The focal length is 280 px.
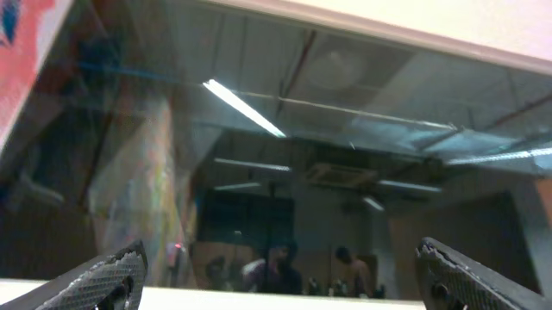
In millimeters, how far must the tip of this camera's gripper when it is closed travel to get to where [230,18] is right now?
727

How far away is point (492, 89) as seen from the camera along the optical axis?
0.77 meters

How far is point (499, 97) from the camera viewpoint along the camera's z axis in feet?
2.58

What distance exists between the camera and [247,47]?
0.74 m

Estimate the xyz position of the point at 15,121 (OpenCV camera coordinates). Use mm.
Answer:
(-599, -77, 631)

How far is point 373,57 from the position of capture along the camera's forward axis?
742mm

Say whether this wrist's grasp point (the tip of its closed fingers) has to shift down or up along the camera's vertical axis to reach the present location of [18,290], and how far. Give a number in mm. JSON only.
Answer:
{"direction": "down", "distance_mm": 220}

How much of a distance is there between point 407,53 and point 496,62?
0.23 m

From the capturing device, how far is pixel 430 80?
76.9 centimetres

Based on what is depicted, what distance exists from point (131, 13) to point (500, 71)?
98.4 cm

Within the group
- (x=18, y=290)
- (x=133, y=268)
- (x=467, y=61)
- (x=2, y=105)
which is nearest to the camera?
(x=133, y=268)

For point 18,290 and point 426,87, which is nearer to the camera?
point 18,290

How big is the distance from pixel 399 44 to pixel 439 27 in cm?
10.3

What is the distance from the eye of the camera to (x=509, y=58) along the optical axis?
0.71 metres

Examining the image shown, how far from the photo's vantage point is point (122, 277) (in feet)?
0.28

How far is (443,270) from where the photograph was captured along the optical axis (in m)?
0.08

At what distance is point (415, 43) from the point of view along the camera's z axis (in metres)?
0.70

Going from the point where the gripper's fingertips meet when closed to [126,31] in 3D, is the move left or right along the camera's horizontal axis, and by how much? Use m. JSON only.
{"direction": "left", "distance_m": 0.408}

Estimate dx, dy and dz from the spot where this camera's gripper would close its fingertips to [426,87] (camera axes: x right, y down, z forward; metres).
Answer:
(0.419, -0.226, 0.689)

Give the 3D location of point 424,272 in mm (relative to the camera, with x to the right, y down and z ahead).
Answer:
(46, 36, 86)

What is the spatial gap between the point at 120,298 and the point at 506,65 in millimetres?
944

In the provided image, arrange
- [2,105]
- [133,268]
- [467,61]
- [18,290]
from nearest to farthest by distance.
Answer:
[133,268] → [18,290] → [2,105] → [467,61]

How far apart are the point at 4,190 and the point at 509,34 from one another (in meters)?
1.24

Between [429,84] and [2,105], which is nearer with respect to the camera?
[2,105]

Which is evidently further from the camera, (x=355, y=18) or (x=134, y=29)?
(x=134, y=29)

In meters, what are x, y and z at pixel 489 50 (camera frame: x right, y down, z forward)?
(0.537, -0.267, 0.703)

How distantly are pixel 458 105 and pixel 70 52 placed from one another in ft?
3.56
